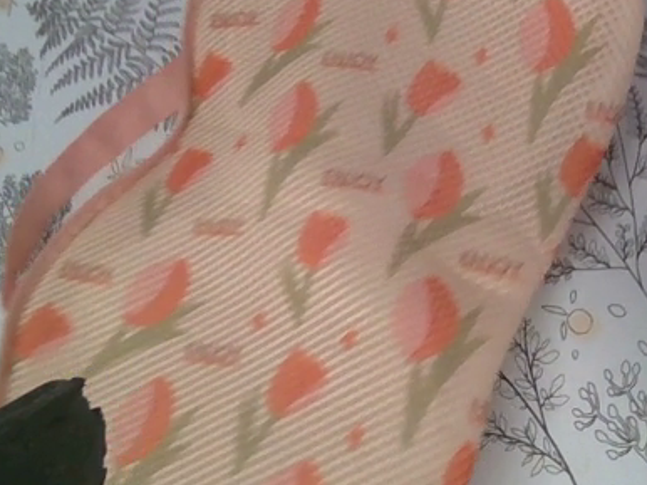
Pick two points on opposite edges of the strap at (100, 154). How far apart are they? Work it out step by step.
Physical size ≈ 12.3 cm
Opposite edges: (5, 258), (188, 59)
Size in pixels = √((188 − 5)² + (258 − 59)²) = 270 px
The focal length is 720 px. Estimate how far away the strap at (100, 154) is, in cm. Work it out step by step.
Depth = focal length × physical size ÷ size in pixels = 720 × 12.3 ÷ 270 = 32.8 cm
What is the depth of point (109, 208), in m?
0.292
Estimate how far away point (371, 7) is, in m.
0.294
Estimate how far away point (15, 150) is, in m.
0.351
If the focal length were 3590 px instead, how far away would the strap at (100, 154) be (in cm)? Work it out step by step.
Depth = focal length × physical size ÷ size in pixels = 3590 × 12.3 ÷ 270 = 163.5 cm
